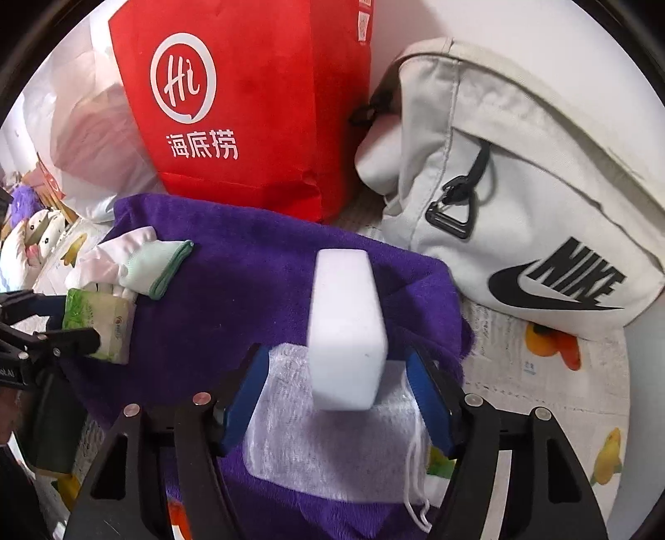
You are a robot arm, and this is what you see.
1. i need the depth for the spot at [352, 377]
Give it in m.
0.103 metres
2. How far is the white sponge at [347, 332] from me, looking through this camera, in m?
0.099 metres
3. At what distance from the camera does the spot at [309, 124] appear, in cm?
14.1 centimetres
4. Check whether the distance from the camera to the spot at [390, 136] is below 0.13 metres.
Nope
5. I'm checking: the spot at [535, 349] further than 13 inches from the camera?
Nope
